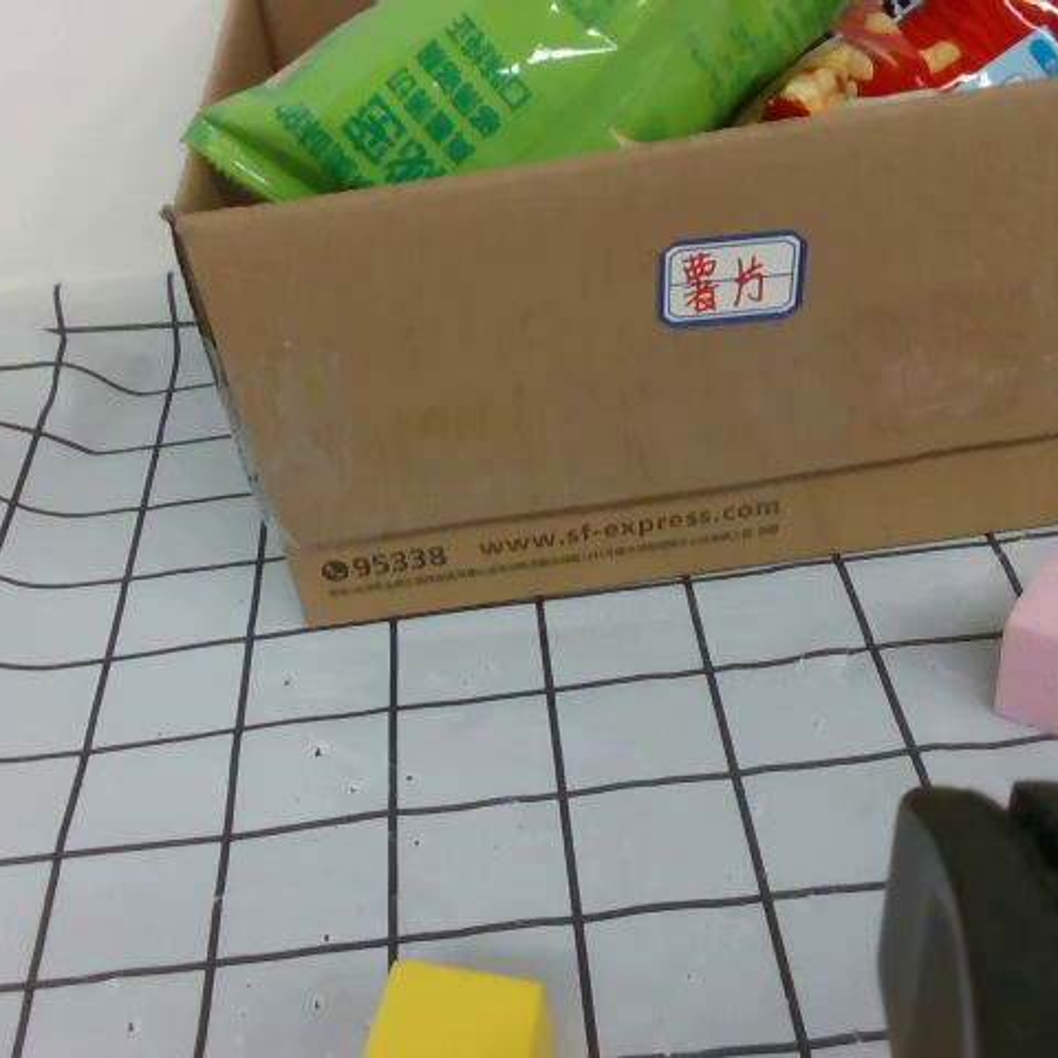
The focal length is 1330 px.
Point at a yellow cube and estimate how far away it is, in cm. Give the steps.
Location: (459, 1015)
Edges: (378, 1009), (549, 1009)
Size in the image = 549 - 378 = 171 px
Physical size ≈ 3.8 cm
Distance from the camera = focal length × physical size / size in the image = 1330 × 3.8 / 171 = 29.6 cm
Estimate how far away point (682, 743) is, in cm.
38.3
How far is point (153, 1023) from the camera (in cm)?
34.2
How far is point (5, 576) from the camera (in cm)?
48.4
